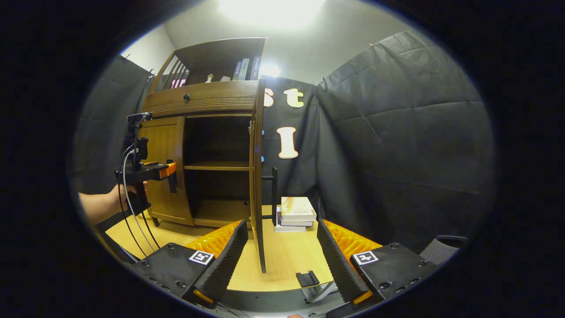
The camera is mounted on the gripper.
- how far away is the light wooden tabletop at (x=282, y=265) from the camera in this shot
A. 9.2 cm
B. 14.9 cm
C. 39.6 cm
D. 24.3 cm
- C
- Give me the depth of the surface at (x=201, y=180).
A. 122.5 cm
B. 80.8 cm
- B
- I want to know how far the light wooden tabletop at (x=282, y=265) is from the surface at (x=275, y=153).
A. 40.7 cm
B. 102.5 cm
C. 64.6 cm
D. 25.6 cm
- B
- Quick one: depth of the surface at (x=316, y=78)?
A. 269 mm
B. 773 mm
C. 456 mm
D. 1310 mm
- D
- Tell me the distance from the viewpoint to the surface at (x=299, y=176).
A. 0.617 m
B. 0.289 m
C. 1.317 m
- C
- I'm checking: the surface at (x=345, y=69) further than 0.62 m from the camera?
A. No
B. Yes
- B
